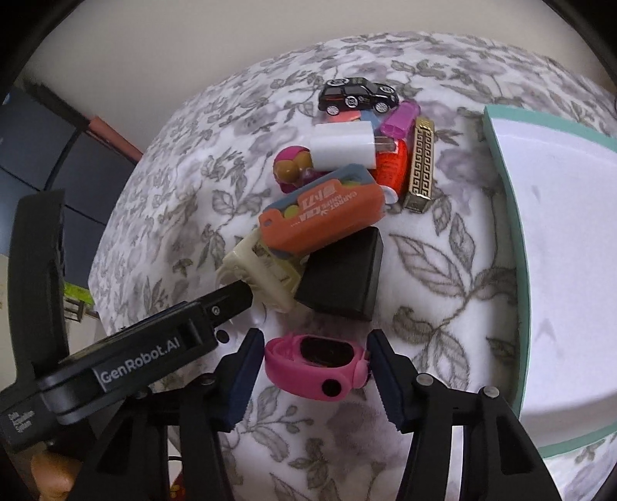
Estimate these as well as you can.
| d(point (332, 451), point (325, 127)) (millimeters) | 219 |
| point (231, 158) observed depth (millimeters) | 262 |
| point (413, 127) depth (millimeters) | 148 |
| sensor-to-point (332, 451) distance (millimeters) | 121 |
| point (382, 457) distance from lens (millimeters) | 107 |
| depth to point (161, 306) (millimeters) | 240 |
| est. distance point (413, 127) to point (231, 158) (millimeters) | 215 |
